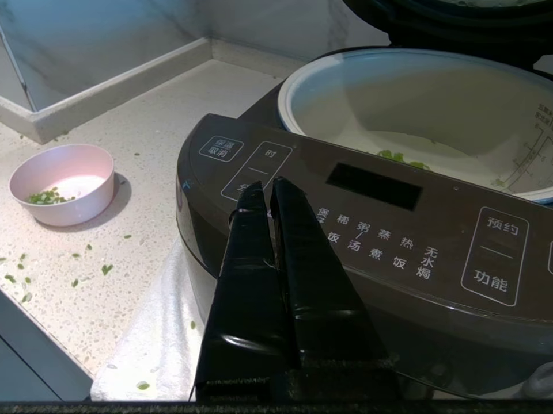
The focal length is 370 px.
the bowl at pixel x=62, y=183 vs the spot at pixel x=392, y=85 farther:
The bowl at pixel x=62, y=183
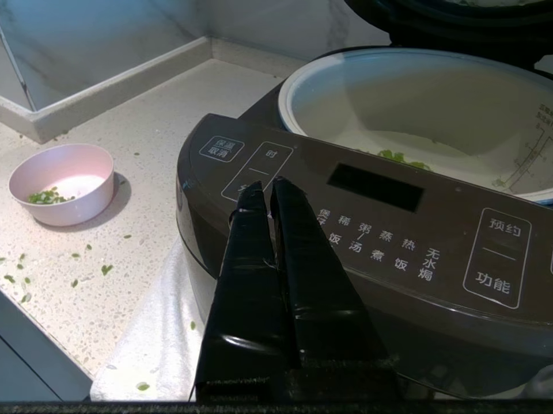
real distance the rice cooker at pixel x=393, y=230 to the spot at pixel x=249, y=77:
626 millimeters
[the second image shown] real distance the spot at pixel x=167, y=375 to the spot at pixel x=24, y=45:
475 millimeters
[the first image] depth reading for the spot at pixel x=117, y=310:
343 millimeters
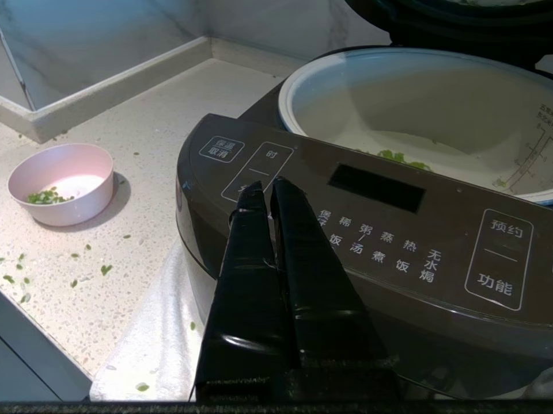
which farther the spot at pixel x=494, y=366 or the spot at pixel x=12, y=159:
The spot at pixel x=12, y=159
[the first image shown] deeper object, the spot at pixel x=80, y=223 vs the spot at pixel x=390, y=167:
The spot at pixel x=80, y=223
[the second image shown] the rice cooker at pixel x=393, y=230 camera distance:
162 millimeters
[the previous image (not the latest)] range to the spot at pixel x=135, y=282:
365 millimeters
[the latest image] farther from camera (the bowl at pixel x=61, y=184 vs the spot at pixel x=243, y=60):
The spot at pixel x=243, y=60
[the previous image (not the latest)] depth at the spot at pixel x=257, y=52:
740 millimeters
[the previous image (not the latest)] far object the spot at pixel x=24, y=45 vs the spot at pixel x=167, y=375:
The spot at pixel x=24, y=45
